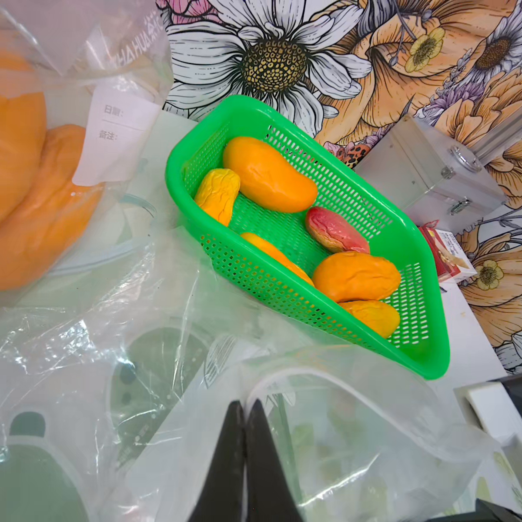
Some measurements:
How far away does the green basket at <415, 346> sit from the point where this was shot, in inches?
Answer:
14.5 inches
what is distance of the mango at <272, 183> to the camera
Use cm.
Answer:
41.7 centimetres
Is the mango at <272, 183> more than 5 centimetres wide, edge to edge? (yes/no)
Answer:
yes
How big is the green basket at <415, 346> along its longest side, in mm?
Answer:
377 millimetres
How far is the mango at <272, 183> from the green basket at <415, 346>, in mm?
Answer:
272 millimetres
